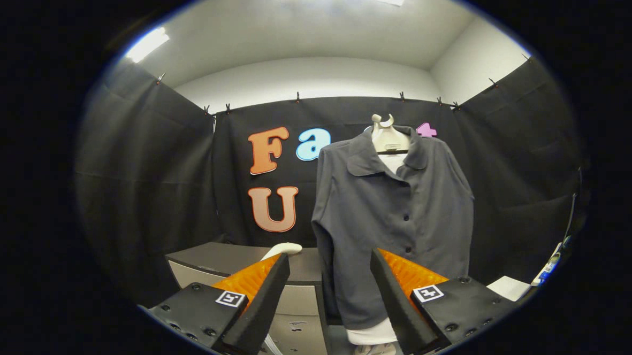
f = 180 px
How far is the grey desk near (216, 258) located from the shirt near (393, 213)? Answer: About 0.599 m
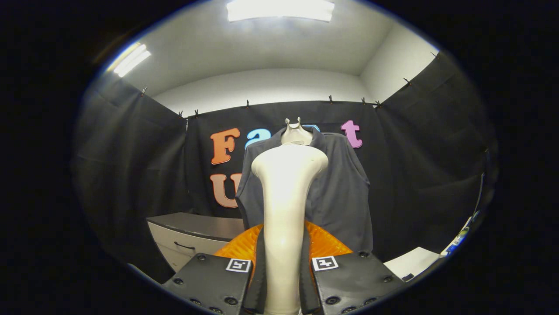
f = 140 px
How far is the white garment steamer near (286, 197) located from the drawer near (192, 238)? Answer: About 0.563 m
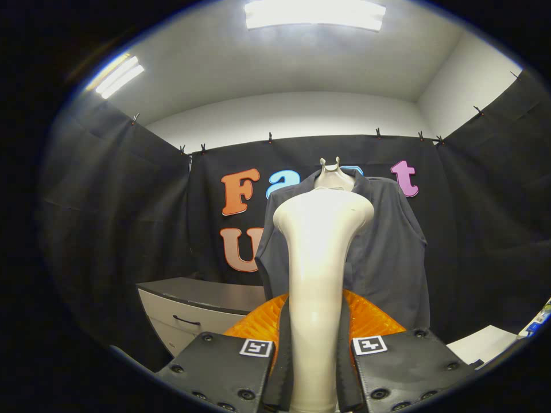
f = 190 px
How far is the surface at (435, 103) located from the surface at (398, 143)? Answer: About 1.638 m
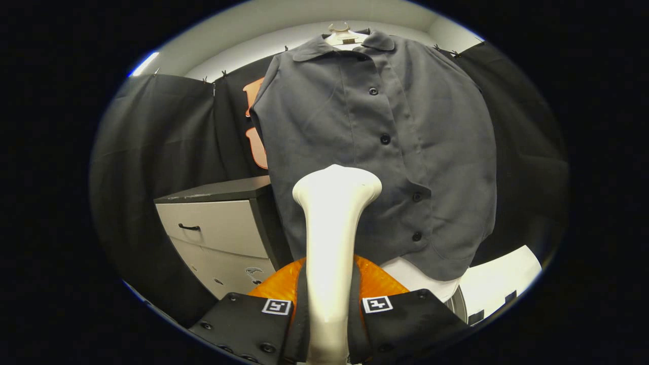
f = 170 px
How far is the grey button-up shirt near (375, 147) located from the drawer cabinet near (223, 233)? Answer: About 0.383 m
